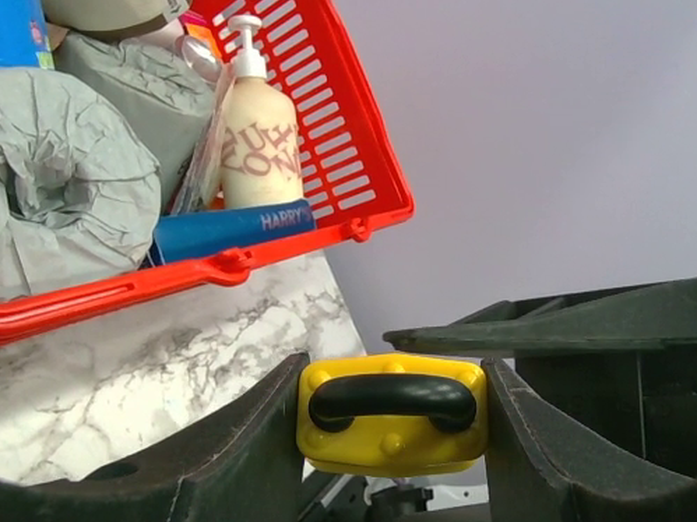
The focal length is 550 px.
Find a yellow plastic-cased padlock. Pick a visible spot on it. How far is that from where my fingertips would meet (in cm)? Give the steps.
Where the fingertips would meet: at (396, 363), depth ≈ 14.9 cm
Yellow plastic-cased padlock: at (390, 447), depth ≈ 12.4 cm
Forward = object depth − fingertip depth = 12.4 − 14.9 = -2.5 cm
Right of the fingertips ≈ 0.0 cm
Down from the fingertips ≈ 1.6 cm
Straight-line distance = √(forward² + right² + down²) = √((-2.5)² + 0.0² + 1.6²) = 3.0 cm
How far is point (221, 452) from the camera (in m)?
0.082
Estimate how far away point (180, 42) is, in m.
0.483
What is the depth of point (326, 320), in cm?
79.5
